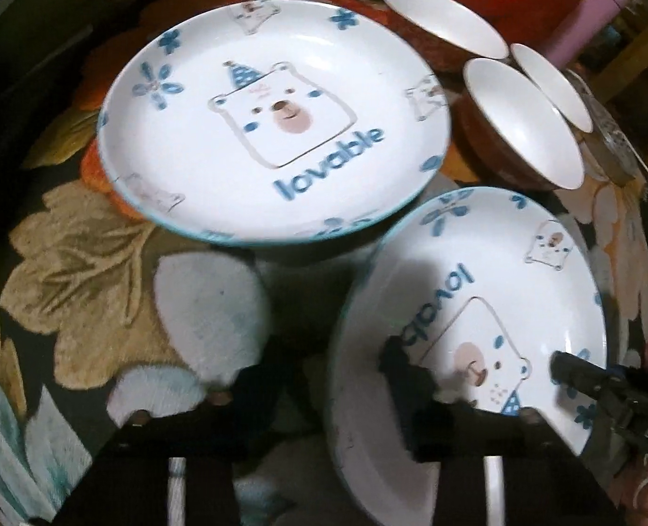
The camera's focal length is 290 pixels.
(1) For this image, determine the depth of the spot at [476, 60]. In centimeters, please. No need to be exact. Leave out the unit.
Solution: 14
(2) Quick sanity check: the spot at [399, 287] more than 20 centimeters out from the camera? Return a boolean.
Solution: False
(3) Are the camera and the spot at [519, 59] less than 8 centimeters apart? Return a boolean.
Solution: False
(4) how far away is the spot at [141, 329] from the camera in this shot
In centimeters, please. No need to be exact. Leave out the unit.
Solution: 12
(5) Find the depth of the spot at [186, 389]. In centimeters, please. No need to be exact. Leave out the unit.
Solution: 11
